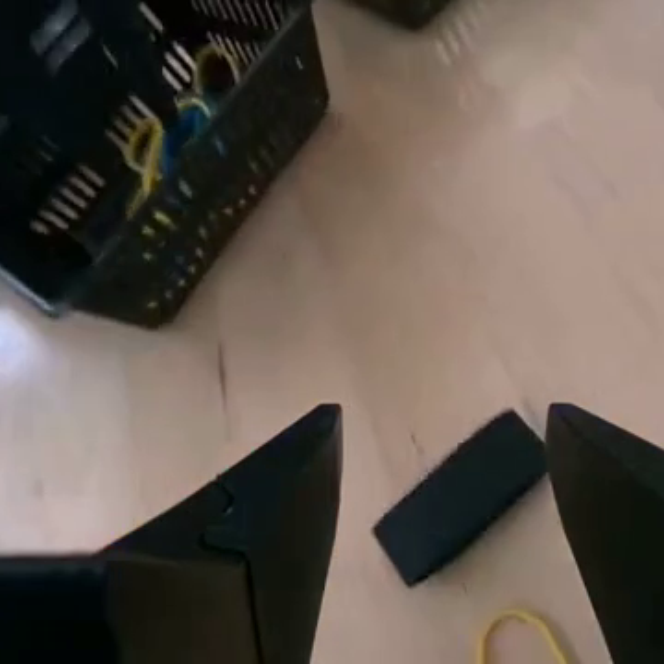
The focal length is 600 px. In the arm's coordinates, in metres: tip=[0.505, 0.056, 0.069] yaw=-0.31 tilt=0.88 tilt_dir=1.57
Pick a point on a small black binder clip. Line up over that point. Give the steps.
Small black binder clip: at (458, 497)
Going straight down, the gripper lands at: (516, 496)
Offset right in the image ≈ -0.016 m
Offset up in the image ≈ 0.001 m
Image right, in the arm's axes = (cos(yaw), sin(yaw)) = (cos(-0.31), sin(-0.31)) = (0.952, -0.305)
Image up, in the arm's axes = (-sin(yaw), cos(yaw)) = (0.305, 0.952)
Move = offset right * image right + offset up * image up = -0.016 * (0.952, -0.305) + 0.001 * (0.305, 0.952) = (-0.015, 0.006) m
Goal = tip + move = (0.505, 0.056) + (-0.015, 0.006) = (0.490, 0.062) m
Distance to move = sqrt((-0.015)^2 + 0.006^2) = 0.016 m
Lined up already (within 0.02 m)? 0.016 < 0.02, so yes
